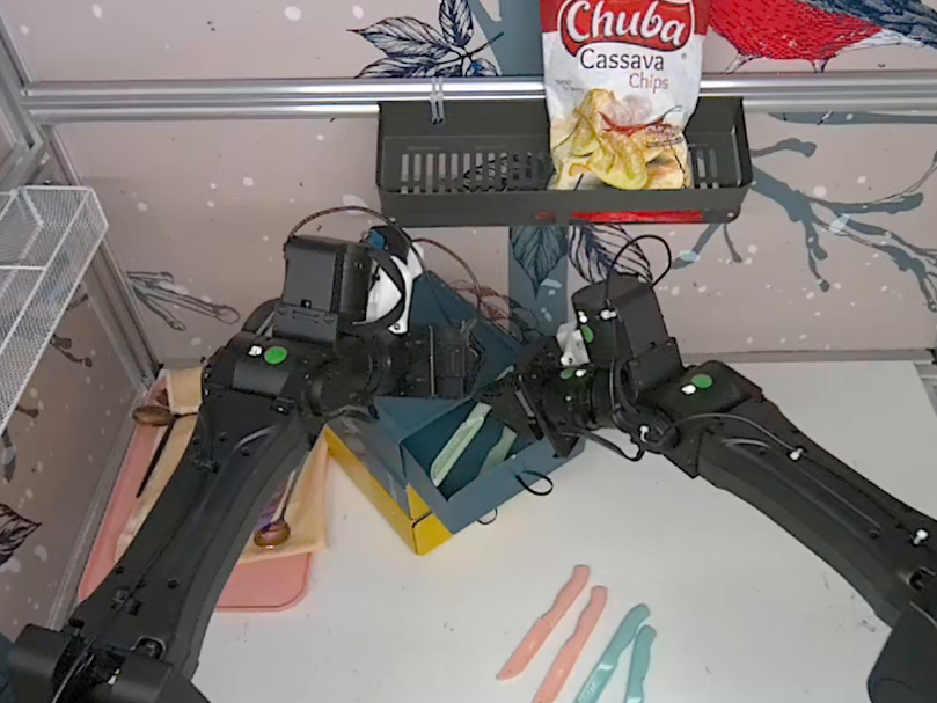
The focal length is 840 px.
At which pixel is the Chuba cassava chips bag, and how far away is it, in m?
(623, 34), 0.833 m
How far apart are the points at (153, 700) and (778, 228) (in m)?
0.986
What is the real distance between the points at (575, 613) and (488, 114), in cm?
57.3
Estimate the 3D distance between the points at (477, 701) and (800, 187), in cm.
76.1
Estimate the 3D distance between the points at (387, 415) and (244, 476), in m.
0.352
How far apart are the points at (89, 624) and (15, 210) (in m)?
0.637
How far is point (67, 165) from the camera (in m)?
1.015
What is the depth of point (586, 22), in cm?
83.3
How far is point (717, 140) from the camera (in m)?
0.953
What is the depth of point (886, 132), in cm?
104.8
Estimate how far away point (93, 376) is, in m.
1.139
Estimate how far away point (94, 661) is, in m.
0.480
